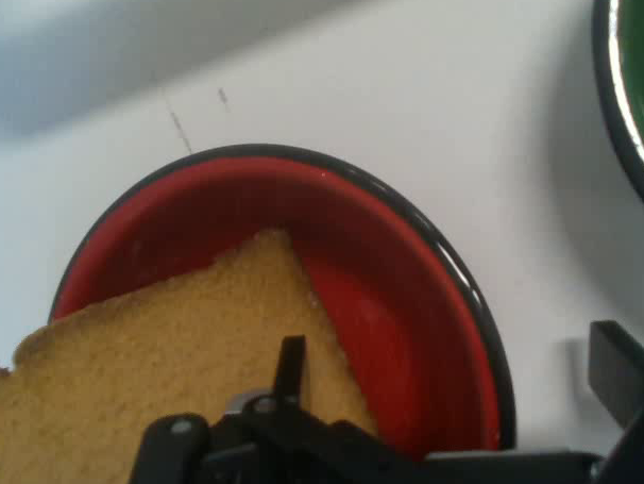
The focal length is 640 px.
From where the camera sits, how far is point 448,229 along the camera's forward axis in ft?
0.743

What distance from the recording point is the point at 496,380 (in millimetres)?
178

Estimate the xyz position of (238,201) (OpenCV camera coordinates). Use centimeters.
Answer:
(-2.7, -1.3, 21.0)

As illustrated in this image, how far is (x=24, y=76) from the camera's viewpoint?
29.2cm

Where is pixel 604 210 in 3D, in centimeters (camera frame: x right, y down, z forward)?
(9.1, -1.0, 20.9)

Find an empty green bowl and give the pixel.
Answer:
(638,82)

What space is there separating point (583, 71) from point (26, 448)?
210mm

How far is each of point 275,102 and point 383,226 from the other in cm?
8.4

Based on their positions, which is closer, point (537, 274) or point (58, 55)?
point (537, 274)

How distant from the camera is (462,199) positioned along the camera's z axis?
0.225 meters

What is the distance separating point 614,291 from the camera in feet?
0.681

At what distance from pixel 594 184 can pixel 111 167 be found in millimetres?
191

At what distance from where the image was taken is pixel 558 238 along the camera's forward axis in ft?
0.701

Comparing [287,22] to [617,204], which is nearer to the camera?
[617,204]

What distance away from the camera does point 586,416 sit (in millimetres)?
211

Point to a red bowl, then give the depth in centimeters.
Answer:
[401, 304], 21.7 centimeters

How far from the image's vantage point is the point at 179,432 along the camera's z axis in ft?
0.384

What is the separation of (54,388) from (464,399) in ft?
0.408
